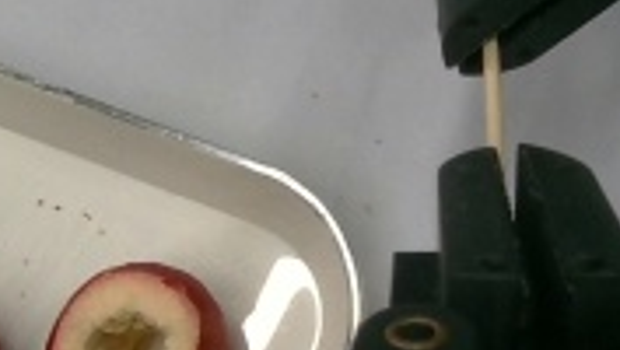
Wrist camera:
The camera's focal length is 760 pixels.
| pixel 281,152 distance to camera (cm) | 17.0 |
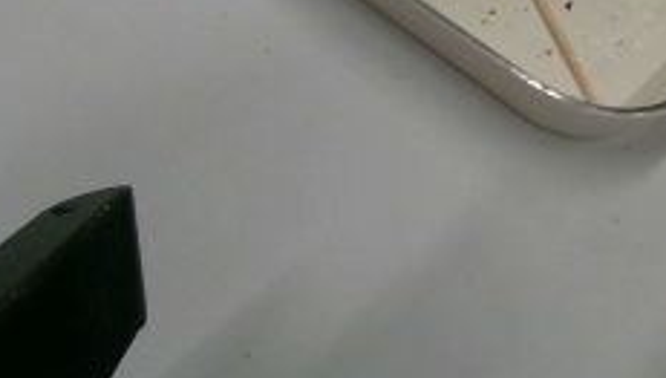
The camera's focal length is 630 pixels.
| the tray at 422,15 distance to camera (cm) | 16.3 |
